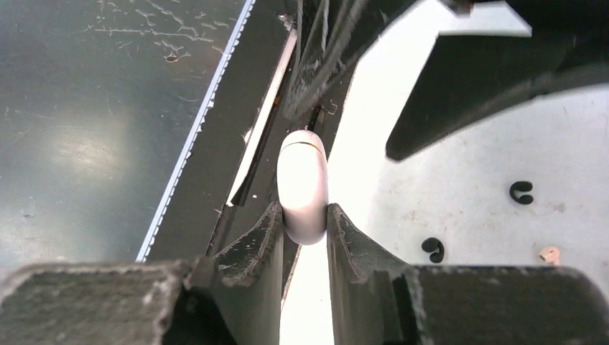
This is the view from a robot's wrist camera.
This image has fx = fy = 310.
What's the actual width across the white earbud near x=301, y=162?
0.022m
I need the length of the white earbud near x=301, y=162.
0.054m
